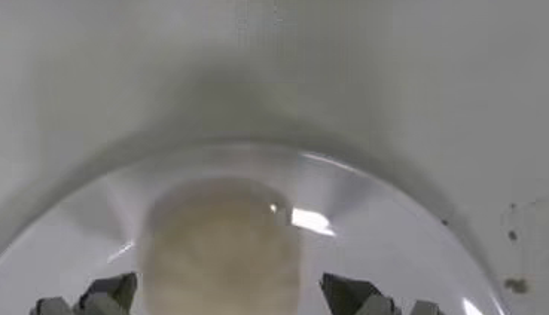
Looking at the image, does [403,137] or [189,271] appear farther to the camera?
[403,137]

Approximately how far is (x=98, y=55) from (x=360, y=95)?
5.88 inches

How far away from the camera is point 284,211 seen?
0.855 ft

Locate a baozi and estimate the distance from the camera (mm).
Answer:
[217,254], 252 mm

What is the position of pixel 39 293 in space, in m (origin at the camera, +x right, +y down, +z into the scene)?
(-0.115, 0.067, 0.223)

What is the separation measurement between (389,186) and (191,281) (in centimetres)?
11.8

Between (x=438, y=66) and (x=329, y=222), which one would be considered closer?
(x=329, y=222)

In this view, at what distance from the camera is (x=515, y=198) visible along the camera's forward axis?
0.307 metres

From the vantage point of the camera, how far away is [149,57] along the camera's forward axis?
263 millimetres

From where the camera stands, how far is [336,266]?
270 millimetres

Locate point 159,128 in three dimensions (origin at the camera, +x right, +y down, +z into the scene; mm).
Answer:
(-63, -16, 260)

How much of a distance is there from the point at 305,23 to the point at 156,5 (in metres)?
0.085

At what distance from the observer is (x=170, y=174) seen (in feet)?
0.761

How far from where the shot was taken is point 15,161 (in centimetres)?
24.0

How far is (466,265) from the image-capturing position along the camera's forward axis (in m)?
0.284

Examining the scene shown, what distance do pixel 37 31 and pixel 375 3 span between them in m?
0.194

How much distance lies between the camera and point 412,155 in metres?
0.293
